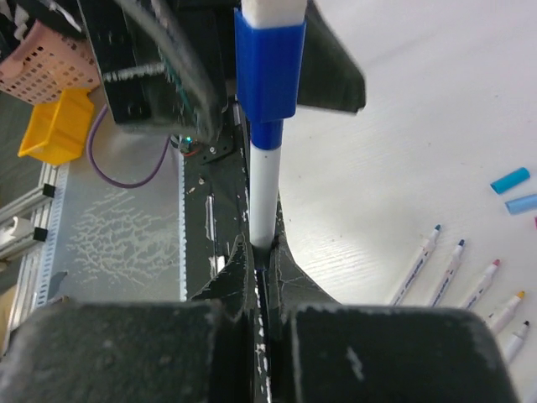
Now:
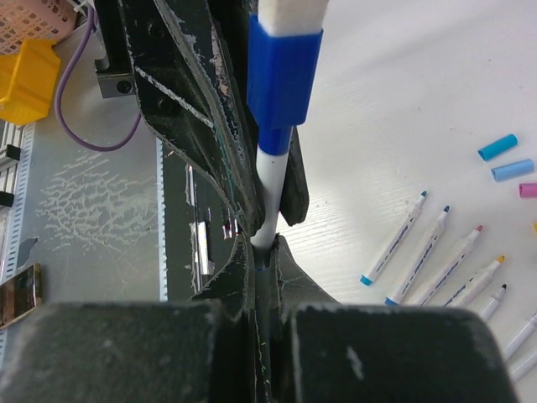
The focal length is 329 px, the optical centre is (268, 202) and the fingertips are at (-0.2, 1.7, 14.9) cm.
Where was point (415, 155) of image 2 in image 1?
[428, 189]
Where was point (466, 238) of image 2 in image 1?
[483, 273]
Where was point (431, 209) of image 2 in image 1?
[446, 243]
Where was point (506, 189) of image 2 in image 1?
[521, 222]
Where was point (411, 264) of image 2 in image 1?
[428, 299]
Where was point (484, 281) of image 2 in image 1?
[505, 318]
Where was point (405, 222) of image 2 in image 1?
[420, 256]
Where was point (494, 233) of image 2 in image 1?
[512, 268]
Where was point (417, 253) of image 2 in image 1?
[433, 287]
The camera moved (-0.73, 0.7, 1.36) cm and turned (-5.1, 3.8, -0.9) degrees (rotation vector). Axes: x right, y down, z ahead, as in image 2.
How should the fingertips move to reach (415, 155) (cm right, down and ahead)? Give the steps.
Match in image 1: (428, 189)
Lens distortion: small
Without the rotation = (428, 189) rotated by (5.1, -3.8, 0.9) degrees = (403, 163)
Shift in x = 403 - 415 = -12 px
Pixels from centre = 403 - 268 = 135 px
Depth = (focal length * move right - pixels from centre * move ahead) / shift = (329 * (-0.73) - 135 * 1.36) / (-12) = (-240.17 - 183.6) / (-12) = -423.77 / (-12) = 35.3 cm
Right of the camera = (x - centre x) * depth / focal length = (415 - 268) * 35.3 / 329 = 15.8 cm
Down from the camera = (y - centre y) * depth / focal length = (155 - 202) * 35.3 / 329 = -5.0 cm
From the fingertips = (right, down, depth) - fingertips = (15.8, -5.0, 35.3) - (-0.2, 1.7, 14.9) = (16.0, -6.7, 20.4) cm
Between the fingers? no
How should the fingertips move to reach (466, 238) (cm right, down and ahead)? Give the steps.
Match in image 1: (483, 273)
Lens distortion: small, but there's too little parallax to triangulate reliably
Depth by eye: about 30.0 cm
Right of the camera: about 18.3 cm
Down from the camera: about 3.3 cm
From the fingertips = (right, down, depth) - fingertips = (18.3, 3.3, 30.0) - (-0.2, 1.7, 14.9) = (18.5, 1.6, 15.1) cm
Between the fingers? no
